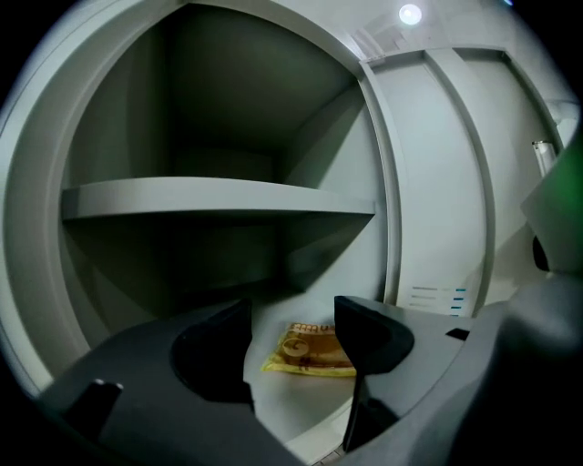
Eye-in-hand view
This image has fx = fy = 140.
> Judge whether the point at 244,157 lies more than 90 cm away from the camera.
No
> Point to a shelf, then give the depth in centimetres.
219,197, 8 cm
